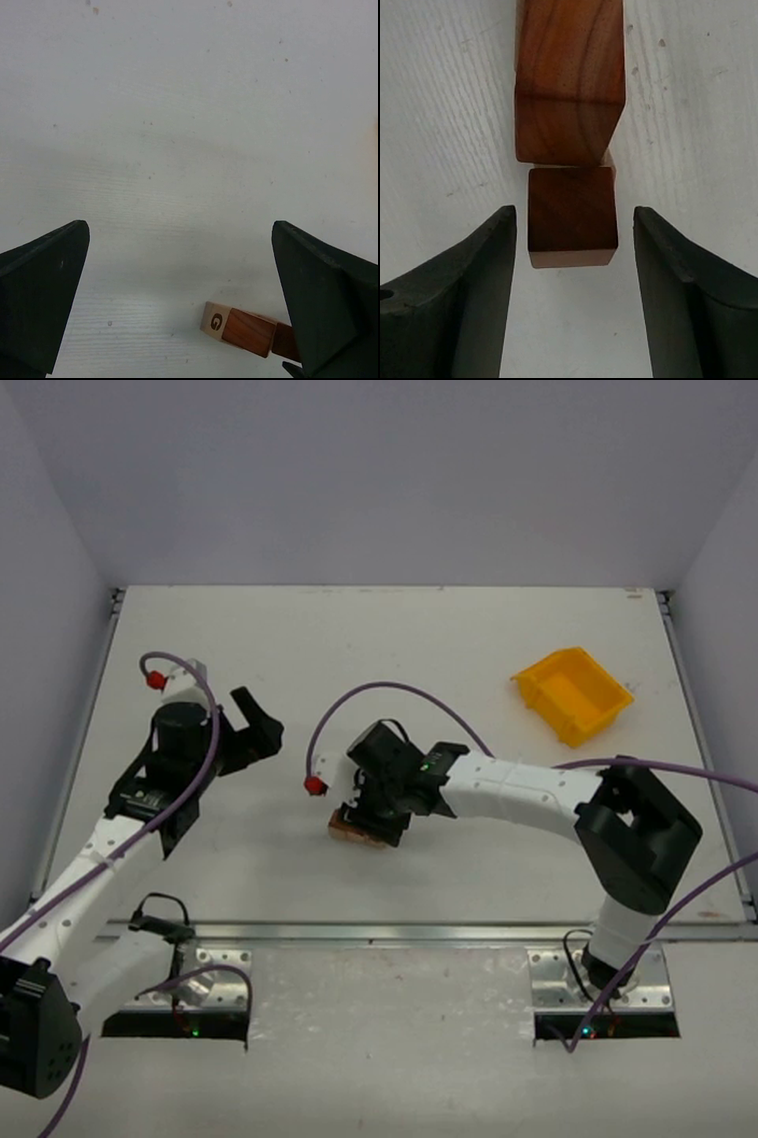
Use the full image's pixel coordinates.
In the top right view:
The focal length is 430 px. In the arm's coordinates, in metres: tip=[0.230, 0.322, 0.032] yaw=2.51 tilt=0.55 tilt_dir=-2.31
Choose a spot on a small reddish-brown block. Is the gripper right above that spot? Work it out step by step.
Small reddish-brown block: pixel (571, 228)
Going straight down, the gripper lands at: (578, 204)
Offset right in the picture ≈ -0.003 m
Offset up in the picture ≈ -0.007 m
Picture right, in the arm's axes = (cos(yaw), sin(yaw)) = (cos(2.51), sin(2.51)) = (-0.807, 0.590)
Picture up, in the arm's axes = (-sin(yaw), cos(yaw)) = (-0.590, -0.807)
Move = offset right · picture right + offset up · picture up = -0.003 · (-0.807, 0.590) + (-0.007) · (-0.590, -0.807) = (0.007, 0.004) m
Goal = tip + move = (0.230, 0.322) + (0.007, 0.004) = (0.237, 0.326) m
Distance to move = √(0.007² + 0.004²) = 0.008 m
Lined up (within 0.02 m)? 0.008 < 0.02, so yes
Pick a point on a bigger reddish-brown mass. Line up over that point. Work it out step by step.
Bigger reddish-brown mass: pixel (567, 71)
Going straight down, the gripper lands at: (578, 204)
Offset right in the picture ≈ -0.004 m
Offset up in the picture ≈ 0.048 m
Picture right, in the arm's axes = (cos(yaw), sin(yaw)) = (cos(2.51), sin(2.51)) = (-0.807, 0.590)
Picture up, in the arm's axes = (-sin(yaw), cos(yaw)) = (-0.590, -0.807)
Move = offset right · picture right + offset up · picture up = -0.004 · (-0.807, 0.590) + 0.048 · (-0.590, -0.807) = (-0.025, -0.041) m
Goal = tip + move = (0.230, 0.322) + (-0.025, -0.041) = (0.205, 0.281) m
Distance to move = √((-0.025)² + (-0.041)²) = 0.048 m
Already lined up (within 0.02 m)? 0.048 ≥ 0.02, so no
